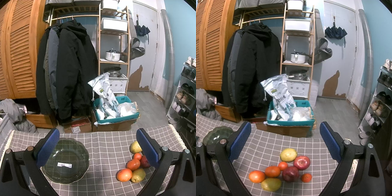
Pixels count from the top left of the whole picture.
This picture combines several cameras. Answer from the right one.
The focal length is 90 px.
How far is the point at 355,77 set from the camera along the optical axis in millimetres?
1501

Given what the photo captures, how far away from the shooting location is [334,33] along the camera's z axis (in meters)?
1.125

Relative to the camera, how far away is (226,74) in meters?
0.618

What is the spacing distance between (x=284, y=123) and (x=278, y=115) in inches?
4.42

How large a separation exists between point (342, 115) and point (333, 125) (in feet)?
1.109

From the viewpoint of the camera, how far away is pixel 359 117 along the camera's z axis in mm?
1252

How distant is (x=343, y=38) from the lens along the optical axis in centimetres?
125.4

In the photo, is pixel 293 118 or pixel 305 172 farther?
pixel 293 118

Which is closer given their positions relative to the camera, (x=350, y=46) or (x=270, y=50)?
(x=270, y=50)

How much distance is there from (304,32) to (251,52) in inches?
19.20

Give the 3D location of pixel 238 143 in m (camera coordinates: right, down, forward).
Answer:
(-0.052, 0.044, 0.070)

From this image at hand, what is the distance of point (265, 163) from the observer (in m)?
0.337

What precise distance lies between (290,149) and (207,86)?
113.6 cm

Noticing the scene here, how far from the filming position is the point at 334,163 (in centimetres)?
34.9

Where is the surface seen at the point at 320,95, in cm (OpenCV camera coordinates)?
(52.9, -4.3, 182.0)

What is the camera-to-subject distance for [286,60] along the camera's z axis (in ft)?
3.177

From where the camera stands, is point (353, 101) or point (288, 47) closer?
point (288, 47)
